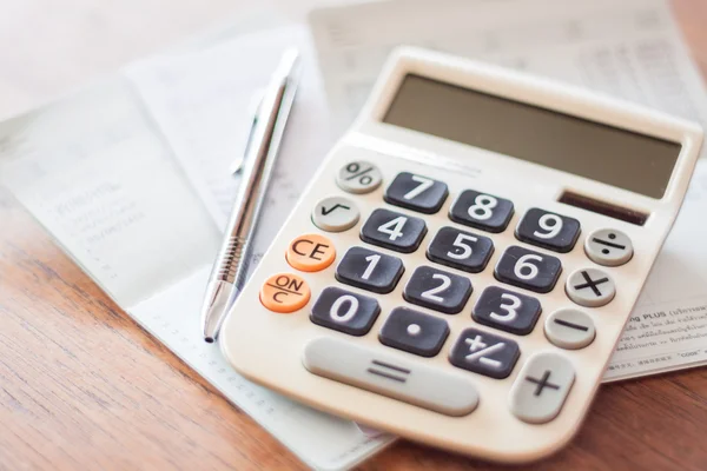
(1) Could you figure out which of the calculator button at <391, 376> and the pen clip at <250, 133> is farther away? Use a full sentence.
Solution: Depth comparison of the calculator button at <391, 376> and the pen clip at <250, 133>: the farther is the pen clip.
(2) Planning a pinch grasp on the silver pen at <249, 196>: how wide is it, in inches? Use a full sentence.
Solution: A grasp on the silver pen at <249, 196> requires a jaw opening of about 0.4 inches.
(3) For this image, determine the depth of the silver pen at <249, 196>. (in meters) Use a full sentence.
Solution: The silver pen at <249, 196> has a depth from the camera of 0.487 meters.
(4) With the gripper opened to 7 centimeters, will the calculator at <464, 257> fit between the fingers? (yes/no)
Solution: No
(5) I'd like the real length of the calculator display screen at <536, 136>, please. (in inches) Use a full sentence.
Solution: The overall length of the calculator display screen at <536, 136> works out to 3.9 inches.
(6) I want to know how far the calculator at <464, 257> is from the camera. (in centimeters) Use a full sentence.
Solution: The calculator at <464, 257> lies at roughly 44.6 centimeters from the camera.
